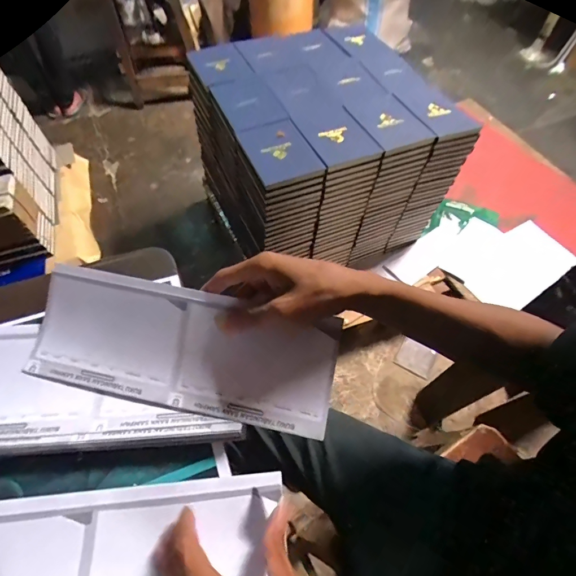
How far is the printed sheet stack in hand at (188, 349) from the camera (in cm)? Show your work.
Edges: (43, 319), (333, 381)
Real size ≈ 29.4 cm
Size in the image = √((333 − 43)² + (381 − 319)²) = 297 px
Focal length ≈ 360 px
Depth = focal length × real size / size in the image = 360 × 29.4 / 297 = 35.6 cm
